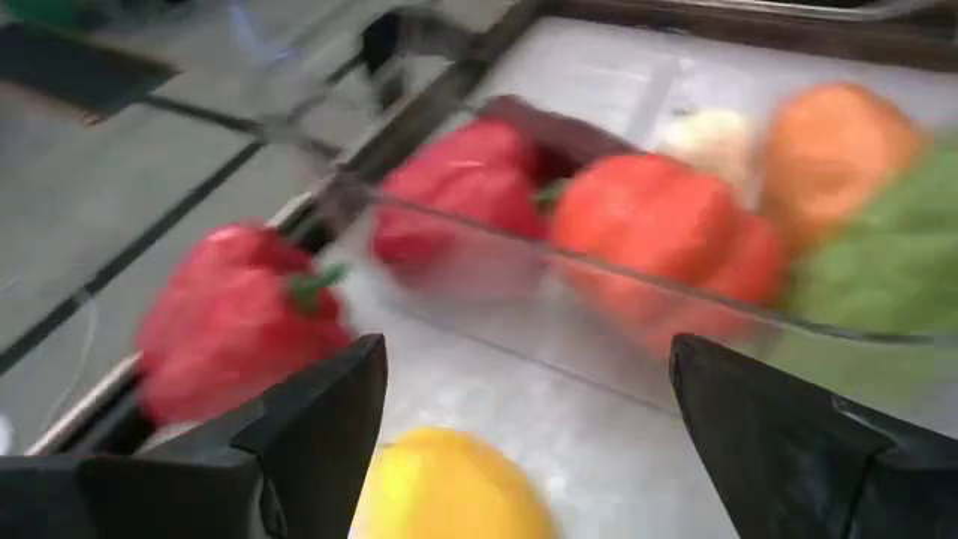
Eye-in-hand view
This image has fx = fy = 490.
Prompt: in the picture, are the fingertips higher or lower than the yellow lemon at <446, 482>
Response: Higher

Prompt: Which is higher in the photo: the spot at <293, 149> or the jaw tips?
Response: The spot at <293, 149>

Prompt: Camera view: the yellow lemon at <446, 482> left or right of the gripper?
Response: left

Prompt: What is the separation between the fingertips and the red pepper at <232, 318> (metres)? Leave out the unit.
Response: 0.108

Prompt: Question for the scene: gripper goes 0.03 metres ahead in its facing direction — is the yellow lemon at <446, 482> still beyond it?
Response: No

